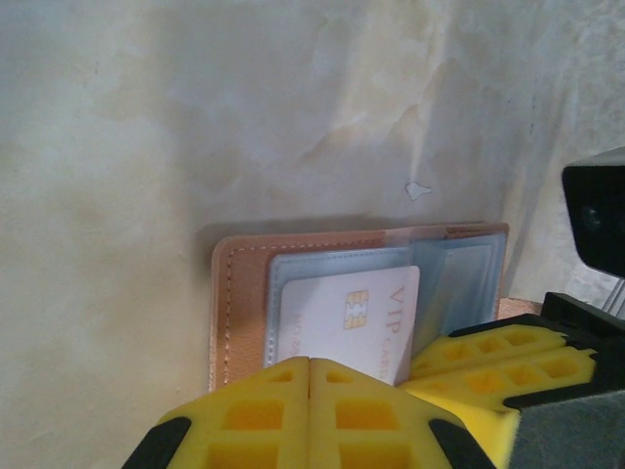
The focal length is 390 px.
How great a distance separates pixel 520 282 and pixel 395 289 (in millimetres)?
142

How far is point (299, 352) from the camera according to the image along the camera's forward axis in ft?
0.348

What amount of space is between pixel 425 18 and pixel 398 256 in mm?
85

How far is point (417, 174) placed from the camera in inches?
5.65

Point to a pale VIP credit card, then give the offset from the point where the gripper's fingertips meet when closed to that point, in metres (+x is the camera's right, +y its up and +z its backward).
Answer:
[342, 322], offset (0.010, 0.009, -0.019)

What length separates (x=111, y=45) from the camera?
0.239 ft

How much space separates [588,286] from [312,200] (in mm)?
344

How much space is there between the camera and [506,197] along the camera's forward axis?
0.199m

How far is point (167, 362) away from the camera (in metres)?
0.088

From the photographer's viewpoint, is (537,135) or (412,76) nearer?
(412,76)

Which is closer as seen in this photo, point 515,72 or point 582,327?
point 582,327

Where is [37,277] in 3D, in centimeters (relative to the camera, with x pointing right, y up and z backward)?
(-4.9, -0.7, -7.0)

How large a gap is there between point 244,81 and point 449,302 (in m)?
0.118

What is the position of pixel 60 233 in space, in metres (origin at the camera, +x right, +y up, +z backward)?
(-0.046, 0.001, -0.071)

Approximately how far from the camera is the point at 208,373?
95 mm

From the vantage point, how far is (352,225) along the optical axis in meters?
0.123

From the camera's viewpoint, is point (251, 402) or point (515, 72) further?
point (515, 72)

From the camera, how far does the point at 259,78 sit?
9.5 cm
